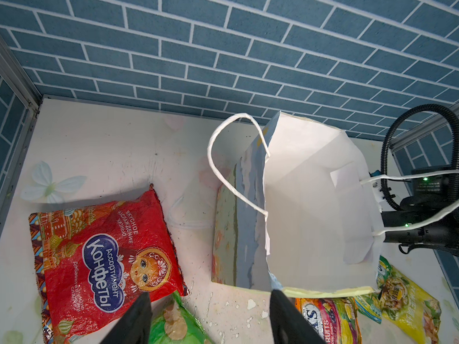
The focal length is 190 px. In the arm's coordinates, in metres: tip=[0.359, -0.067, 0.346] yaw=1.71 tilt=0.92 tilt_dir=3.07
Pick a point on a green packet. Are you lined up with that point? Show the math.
Green packet: at (175, 327)
Spot straight below the gripper: (169, 281)
Error right in the image ≈ 0.018 m
Error up in the image ≈ -0.069 m
Image right, in the arm's axes = (cos(yaw), sin(yaw)) = (cos(1.71), sin(1.71)) = (-0.139, 0.990)
Image up, in the arm's axes = (-sin(yaw), cos(yaw)) = (-0.990, -0.139)
Move = error right * image right + error up * image up = 0.018 * (-0.139, 0.990) + (-0.069) * (-0.990, -0.139) = (0.066, 0.027) m
Target = tip + move = (0.359, -0.067) + (0.066, 0.027) = (0.425, -0.040) m
Length of the move = sqrt(0.066^2 + 0.027^2) = 0.071 m
Lined up (within 0.02 m)? 0.071 >= 0.02, so no
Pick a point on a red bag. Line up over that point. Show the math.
Red bag: at (105, 253)
Spot straight below the gripper: (169, 281)
Error right in the image ≈ -0.114 m
Error up in the image ≈ 0.043 m
Image right, in the arm's axes = (cos(yaw), sin(yaw)) = (cos(1.71), sin(1.71)) = (-0.139, 0.990)
Image up, in the arm's axes = (-sin(yaw), cos(yaw)) = (-0.990, -0.139)
Move = error right * image right + error up * image up = -0.114 * (-0.139, 0.990) + 0.043 * (-0.990, -0.139) = (-0.027, -0.119) m
Target = tip + move = (0.359, -0.067) + (-0.027, -0.119) = (0.332, -0.186) m
Length of the move = sqrt((-0.027)^2 + (-0.119)^2) = 0.122 m
Lined up already (within 0.02 m)? 0.122 >= 0.02, so no
